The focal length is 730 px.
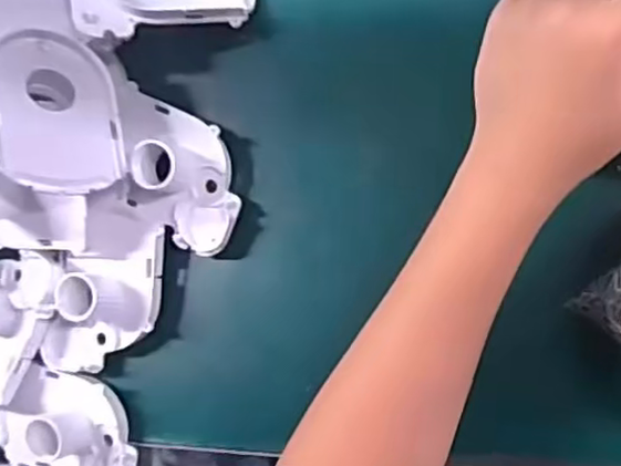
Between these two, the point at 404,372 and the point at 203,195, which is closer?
the point at 404,372

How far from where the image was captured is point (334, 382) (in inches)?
13.81

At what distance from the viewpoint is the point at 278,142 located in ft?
1.467

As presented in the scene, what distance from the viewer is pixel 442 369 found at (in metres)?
0.336

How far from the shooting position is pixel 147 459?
0.689 metres

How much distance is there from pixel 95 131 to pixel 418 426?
240 millimetres

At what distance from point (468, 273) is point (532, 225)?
3.7 centimetres

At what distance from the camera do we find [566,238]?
14.75 inches

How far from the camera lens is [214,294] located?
447 millimetres

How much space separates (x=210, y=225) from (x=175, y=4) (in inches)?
4.94

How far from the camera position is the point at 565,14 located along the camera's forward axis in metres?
0.289

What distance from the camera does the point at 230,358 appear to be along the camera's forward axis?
1.430 ft

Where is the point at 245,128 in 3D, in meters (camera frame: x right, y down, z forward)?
(-0.035, -0.059, 0.456)

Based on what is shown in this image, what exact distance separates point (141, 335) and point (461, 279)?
0.211m

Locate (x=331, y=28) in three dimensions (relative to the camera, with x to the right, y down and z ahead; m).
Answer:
(0.015, -0.111, 0.426)

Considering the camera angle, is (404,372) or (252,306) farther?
(252,306)

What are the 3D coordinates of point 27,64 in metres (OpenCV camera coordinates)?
(-0.144, -0.085, 0.427)

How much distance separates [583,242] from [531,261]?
0.030 metres

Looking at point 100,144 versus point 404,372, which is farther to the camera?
point 100,144

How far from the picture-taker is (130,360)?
0.461 meters

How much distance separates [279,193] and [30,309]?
0.159 meters
